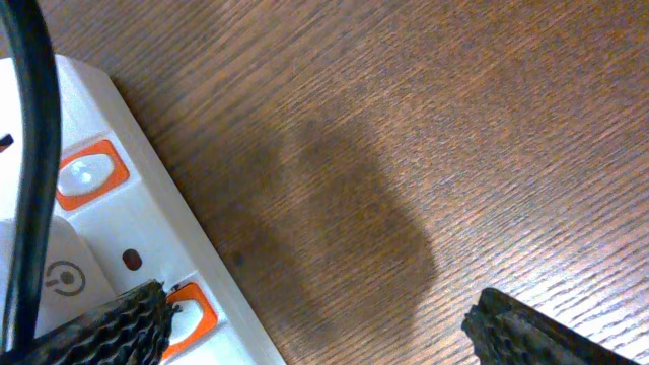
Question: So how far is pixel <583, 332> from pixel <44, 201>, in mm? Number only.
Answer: 162

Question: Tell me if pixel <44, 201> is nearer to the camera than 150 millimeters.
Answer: yes

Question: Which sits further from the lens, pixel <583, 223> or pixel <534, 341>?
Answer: pixel <583, 223>

